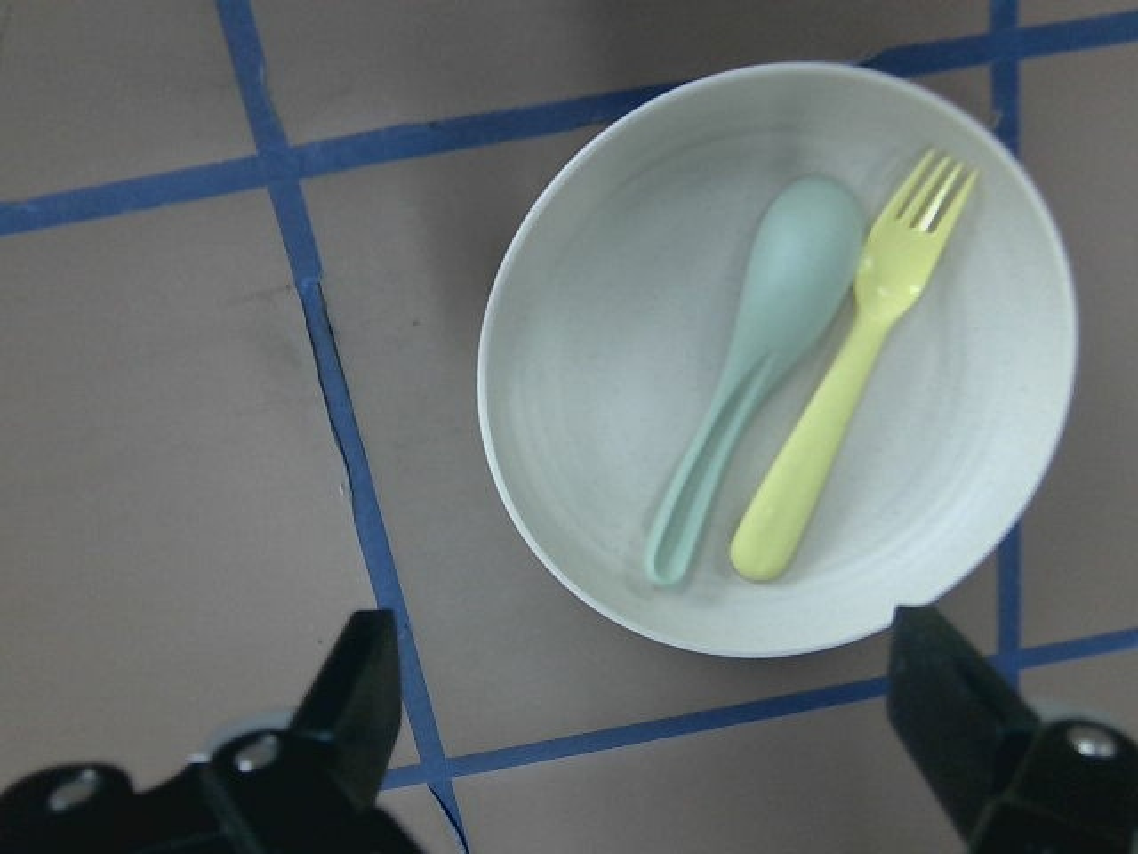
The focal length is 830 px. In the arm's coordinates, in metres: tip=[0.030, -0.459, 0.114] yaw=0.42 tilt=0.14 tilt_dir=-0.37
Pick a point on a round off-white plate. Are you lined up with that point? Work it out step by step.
Round off-white plate: pixel (610, 312)
Spot straight below the gripper: (583, 411)
Gap right in the image ≈ 0.009 m
Gap up in the image ≈ 0.035 m
Image right, in the arm's axes = (cos(yaw), sin(yaw)) = (cos(0.42), sin(0.42)) = (0.913, 0.408)
Image up, in the arm's axes = (-sin(yaw), cos(yaw)) = (-0.408, 0.913)
Move = gap right · image right + gap up · image up = 0.009 · (0.913, 0.408) + 0.035 · (-0.408, 0.913) = (-0.006, 0.036) m
Target = tip + move = (0.030, -0.459) + (-0.006, 0.036) = (0.024, -0.423) m
Length of the move = √((-0.006)² + 0.036²) = 0.036 m
Lined up (within 0.02 m)? 0.036 ≥ 0.02, so no
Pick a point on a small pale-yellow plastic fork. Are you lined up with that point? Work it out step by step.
Small pale-yellow plastic fork: pixel (911, 232)
Spot straight below the gripper: (583, 411)
Gap right in the image ≈ 0.109 m
Gap up in the image ≈ 0.061 m
Image right, in the arm's axes = (cos(yaw), sin(yaw)) = (cos(0.42), sin(0.42)) = (0.913, 0.408)
Image up, in the arm's axes = (-sin(yaw), cos(yaw)) = (-0.408, 0.913)
Move = gap right · image right + gap up · image up = 0.109 · (0.913, 0.408) + 0.061 · (-0.408, 0.913) = (0.075, 0.100) m
Target = tip + move = (0.030, -0.459) + (0.075, 0.100) = (0.105, -0.359) m
Length of the move = √(0.075² + 0.100²) = 0.125 m
Lined up (within 0.02 m)? 0.125 ≥ 0.02, so no
